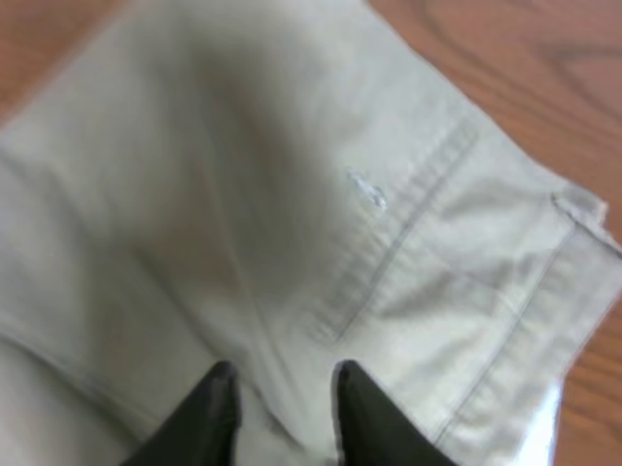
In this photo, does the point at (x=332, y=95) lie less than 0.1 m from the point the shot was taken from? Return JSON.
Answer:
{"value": false}
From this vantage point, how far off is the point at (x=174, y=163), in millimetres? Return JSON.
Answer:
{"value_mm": 199}
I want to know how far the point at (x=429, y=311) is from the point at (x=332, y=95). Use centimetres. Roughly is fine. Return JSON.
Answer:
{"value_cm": 13}
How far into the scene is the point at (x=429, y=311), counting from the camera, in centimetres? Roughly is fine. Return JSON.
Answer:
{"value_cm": 23}
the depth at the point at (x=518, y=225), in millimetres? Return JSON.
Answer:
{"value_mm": 263}
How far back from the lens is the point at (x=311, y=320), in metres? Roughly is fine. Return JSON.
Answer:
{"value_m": 0.21}
